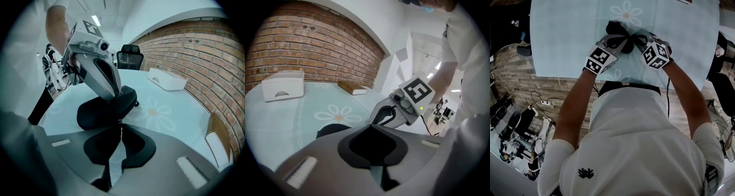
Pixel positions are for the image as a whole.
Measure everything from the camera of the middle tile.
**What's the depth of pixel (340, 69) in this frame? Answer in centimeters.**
52.8

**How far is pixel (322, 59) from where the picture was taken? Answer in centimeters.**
36.3

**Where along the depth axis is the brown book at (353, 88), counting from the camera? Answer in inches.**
15.0

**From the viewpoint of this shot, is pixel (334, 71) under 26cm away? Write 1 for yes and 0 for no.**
0

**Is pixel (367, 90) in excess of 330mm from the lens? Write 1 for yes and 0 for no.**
1

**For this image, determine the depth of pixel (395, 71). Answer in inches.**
42.7

